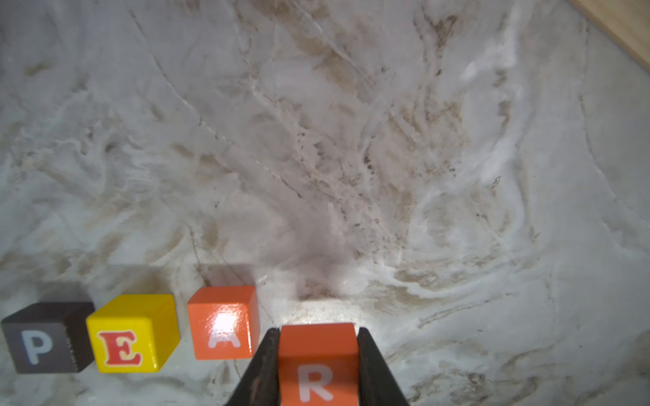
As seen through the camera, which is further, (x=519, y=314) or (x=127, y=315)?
(x=519, y=314)

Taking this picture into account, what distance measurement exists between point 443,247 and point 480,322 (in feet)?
0.164

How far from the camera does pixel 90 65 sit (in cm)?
9.9

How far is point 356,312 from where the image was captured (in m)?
0.126

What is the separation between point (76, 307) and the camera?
4.59 inches

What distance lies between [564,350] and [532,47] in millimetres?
156

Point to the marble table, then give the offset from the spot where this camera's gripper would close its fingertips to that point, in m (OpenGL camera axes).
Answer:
(351, 141), offset (0.014, 0.081, -0.012)

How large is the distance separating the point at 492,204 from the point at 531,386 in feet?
0.374

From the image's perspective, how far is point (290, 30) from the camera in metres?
0.098

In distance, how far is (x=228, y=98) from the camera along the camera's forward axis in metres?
0.103

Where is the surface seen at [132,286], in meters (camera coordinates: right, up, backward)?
(-0.099, -0.037, -0.120)

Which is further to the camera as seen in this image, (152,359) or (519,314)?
(519,314)

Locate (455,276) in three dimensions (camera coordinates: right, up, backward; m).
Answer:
(0.072, -0.033, -0.123)

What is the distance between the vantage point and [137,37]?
0.097 m

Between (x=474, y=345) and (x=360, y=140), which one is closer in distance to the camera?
(x=360, y=140)

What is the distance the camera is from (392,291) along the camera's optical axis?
0.124 meters

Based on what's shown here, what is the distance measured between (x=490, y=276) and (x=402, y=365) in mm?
69

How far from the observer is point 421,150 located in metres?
0.109
